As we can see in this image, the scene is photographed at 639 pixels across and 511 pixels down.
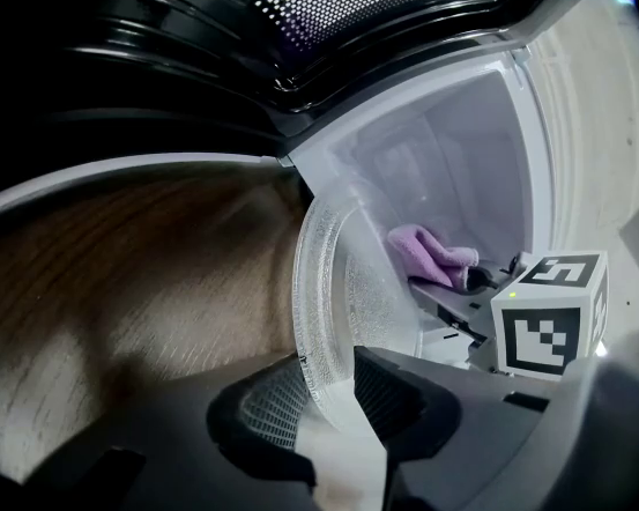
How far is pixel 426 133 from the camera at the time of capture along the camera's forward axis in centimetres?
28.7

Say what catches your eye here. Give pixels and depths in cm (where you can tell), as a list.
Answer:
- glass turntable plate (347, 294)
- cloth (429, 252): 17.2 cm

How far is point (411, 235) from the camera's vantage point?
0.568 feet

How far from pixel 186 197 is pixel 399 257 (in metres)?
0.20

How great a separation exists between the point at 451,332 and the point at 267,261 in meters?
0.29

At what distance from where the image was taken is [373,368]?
7.1cm

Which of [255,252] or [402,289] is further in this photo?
[402,289]

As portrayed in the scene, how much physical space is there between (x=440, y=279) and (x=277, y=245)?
6.75 inches

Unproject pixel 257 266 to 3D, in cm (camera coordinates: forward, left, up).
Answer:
(10.8, 4.0, -0.7)

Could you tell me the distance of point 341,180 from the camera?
15.4 centimetres

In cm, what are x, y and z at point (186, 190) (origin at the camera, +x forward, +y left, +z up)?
(8.0, 7.2, 3.6)

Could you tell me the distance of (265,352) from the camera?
0.09m

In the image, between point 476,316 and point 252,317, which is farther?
point 476,316

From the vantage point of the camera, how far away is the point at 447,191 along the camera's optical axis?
332 millimetres

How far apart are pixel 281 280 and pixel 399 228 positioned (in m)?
0.14

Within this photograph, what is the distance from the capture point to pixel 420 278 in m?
0.18

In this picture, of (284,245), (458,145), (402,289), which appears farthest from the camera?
(458,145)

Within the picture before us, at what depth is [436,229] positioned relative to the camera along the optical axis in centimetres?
19.5
